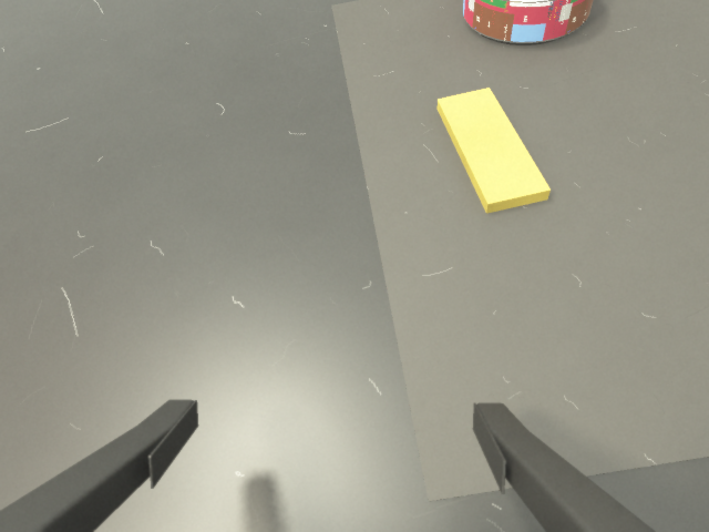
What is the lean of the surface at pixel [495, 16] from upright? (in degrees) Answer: 0
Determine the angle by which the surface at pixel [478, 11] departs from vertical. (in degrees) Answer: 0
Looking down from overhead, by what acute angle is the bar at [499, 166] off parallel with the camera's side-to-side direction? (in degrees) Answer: 79
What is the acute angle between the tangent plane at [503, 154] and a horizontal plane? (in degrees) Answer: 0
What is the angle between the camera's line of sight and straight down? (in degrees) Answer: 35
